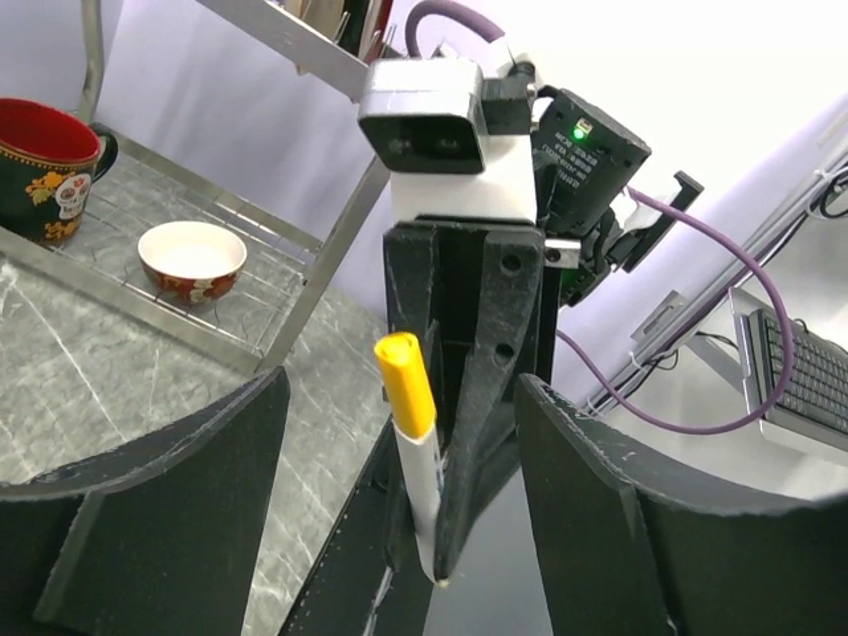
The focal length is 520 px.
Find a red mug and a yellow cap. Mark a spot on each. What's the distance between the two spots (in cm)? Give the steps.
Red mug: at (48, 178), depth: about 51.0 cm
Yellow cap: at (399, 351), depth: about 13.9 cm
Offset in the image plane: about 39.5 cm
Depth offset = 51.0 - 13.9 = 37.1 cm
Total distance = sqrt(offset in the image plane^2 + depth offset^2) = sqrt(39.5^2 + 37.1^2) = 54.2 cm
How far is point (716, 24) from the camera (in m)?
0.686
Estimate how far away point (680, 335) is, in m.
0.800
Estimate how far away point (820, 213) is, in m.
0.669
